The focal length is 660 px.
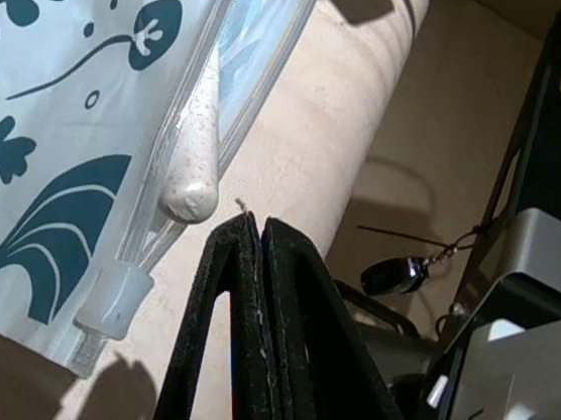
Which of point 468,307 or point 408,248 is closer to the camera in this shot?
point 468,307

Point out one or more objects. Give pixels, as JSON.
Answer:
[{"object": "white slider", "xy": [114, 301]}]

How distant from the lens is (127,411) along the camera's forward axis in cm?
21.7

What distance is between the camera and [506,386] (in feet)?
1.223

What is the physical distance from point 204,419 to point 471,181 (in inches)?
49.78

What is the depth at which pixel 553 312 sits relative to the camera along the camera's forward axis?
0.440 m

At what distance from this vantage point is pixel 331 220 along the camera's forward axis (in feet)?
0.969

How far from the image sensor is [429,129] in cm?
141.1

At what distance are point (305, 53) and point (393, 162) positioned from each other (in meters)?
1.051

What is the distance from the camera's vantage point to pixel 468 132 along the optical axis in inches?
57.38

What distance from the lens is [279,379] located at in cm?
8.8

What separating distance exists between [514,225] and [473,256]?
4.2cm

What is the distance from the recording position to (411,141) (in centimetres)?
138.0

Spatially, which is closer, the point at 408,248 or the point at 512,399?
the point at 512,399

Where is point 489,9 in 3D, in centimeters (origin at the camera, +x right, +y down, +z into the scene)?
(47.6, -45.8, 161.7)

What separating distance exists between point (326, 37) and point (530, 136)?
0.797 ft

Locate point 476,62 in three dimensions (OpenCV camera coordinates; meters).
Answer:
(0.429, -0.322, 1.544)
